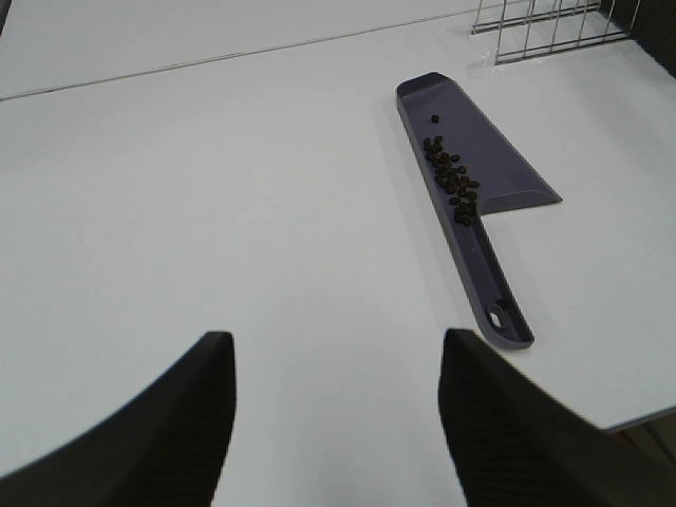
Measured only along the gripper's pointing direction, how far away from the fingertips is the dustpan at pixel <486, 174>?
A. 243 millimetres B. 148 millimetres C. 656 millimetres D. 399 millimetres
D

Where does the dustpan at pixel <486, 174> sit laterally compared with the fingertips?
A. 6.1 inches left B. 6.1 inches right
B

